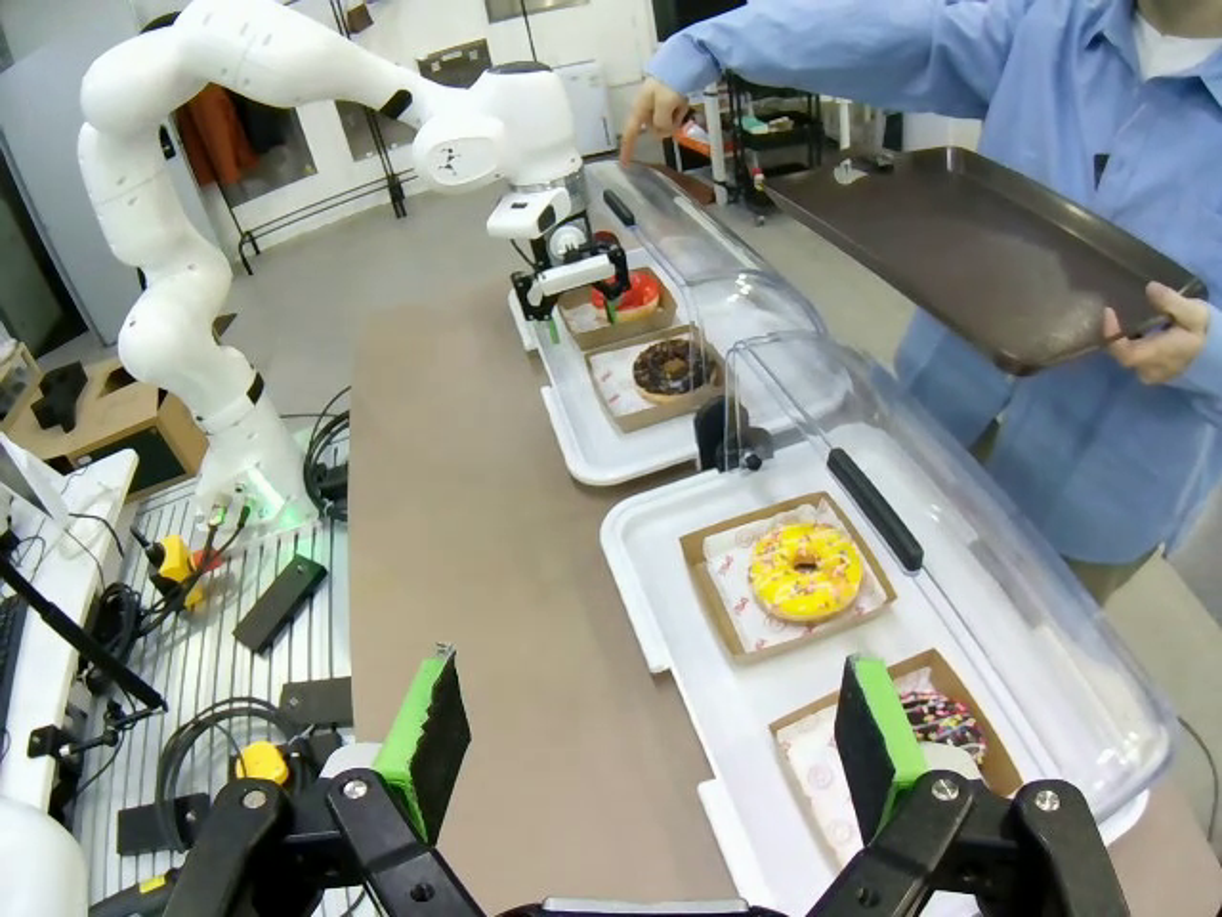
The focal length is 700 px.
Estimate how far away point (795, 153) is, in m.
3.02
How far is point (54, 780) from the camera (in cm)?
62.2
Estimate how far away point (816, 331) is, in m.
0.55
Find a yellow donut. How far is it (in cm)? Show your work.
Position in the image: (804, 577)
Endpoints: (749, 573), (862, 573)
Size in the image = 862 - 749 = 113 px
Real size ~ 9.3 cm
Distance = focal length * real size / size in the image = 700 * 9.3 / 113 = 57.6 cm
